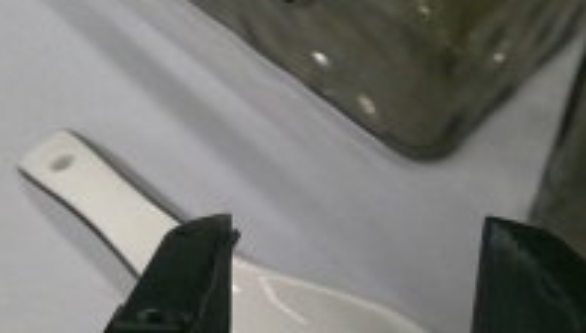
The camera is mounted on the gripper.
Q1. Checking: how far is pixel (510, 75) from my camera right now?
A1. 0.157 m

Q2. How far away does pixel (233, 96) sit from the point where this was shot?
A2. 0.180 m

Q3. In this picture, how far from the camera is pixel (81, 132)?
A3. 0.181 m

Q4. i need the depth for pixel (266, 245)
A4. 0.152 m

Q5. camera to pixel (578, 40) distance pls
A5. 0.173 m

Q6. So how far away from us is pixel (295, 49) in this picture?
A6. 0.166 m

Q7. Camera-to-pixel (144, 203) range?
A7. 0.163 m

